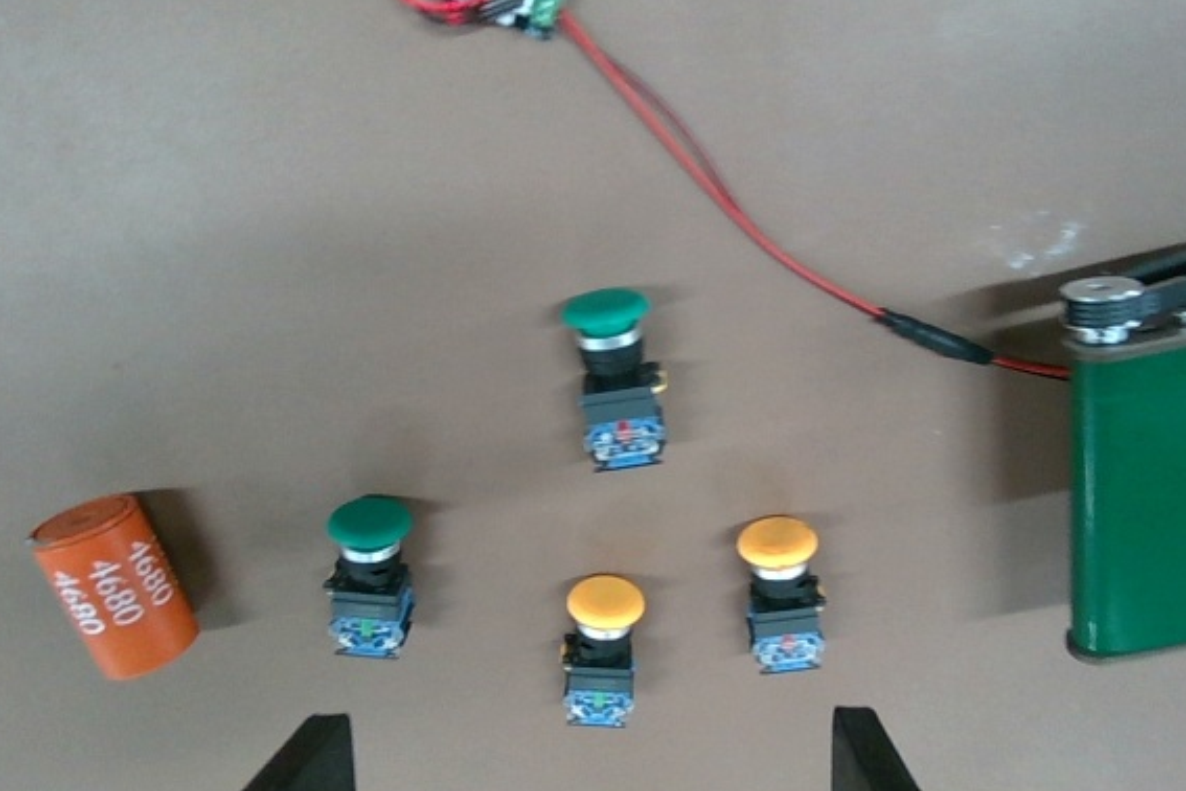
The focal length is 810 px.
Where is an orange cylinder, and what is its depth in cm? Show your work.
Position in the image: (113, 584)
Endpoints: (74, 506), (162, 665)
Size in the image = √((162 - 74)² + (665 - 506)²) = 182 px
Physical size ≈ 8.9 cm
Depth = focal length × physical size / size in the image = 810 × 8.9 / 182 = 39.6 cm
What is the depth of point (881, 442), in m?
0.41
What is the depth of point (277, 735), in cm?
46.2
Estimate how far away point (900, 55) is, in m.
0.34
